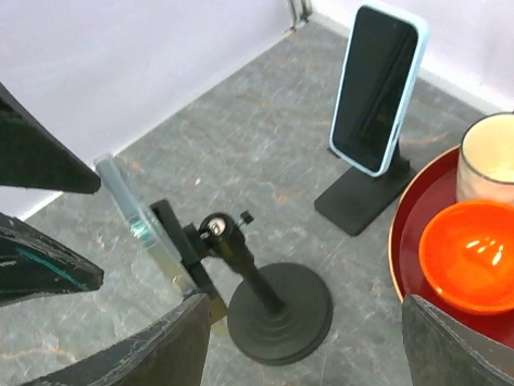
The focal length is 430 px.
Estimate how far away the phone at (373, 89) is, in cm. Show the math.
Physical size ≈ 15.0 cm
Endpoints: (353, 164), (396, 8)
Size in pixels = √((396 − 353)² + (164 − 8)²) = 162 px
Depth = focal length × physical size ÷ size in pixels = 430 × 15.0 ÷ 162 = 39.8 cm
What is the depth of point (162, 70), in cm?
67.9
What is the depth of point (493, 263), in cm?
39.5
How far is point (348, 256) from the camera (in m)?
0.471
